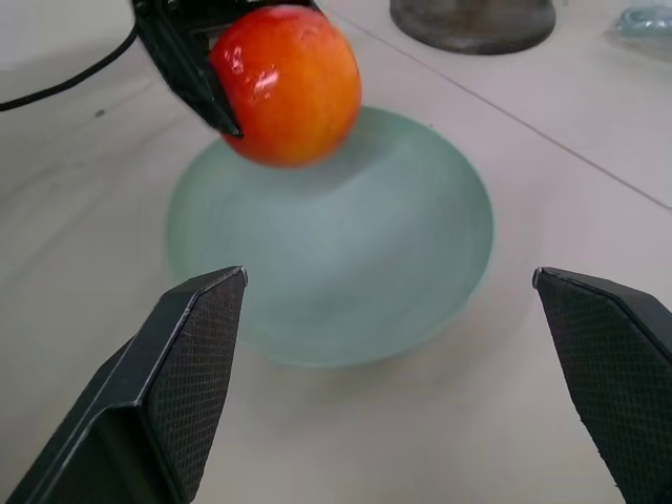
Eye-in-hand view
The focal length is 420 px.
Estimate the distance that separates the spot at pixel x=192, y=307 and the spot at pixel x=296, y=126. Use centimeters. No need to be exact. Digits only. 13
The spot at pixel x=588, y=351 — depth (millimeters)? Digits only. 81
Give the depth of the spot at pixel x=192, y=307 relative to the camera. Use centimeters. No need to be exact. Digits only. 7
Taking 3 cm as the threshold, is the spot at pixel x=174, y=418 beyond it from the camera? Yes.
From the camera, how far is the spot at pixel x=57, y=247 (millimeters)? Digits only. 267
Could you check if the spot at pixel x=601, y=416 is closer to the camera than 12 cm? Yes.
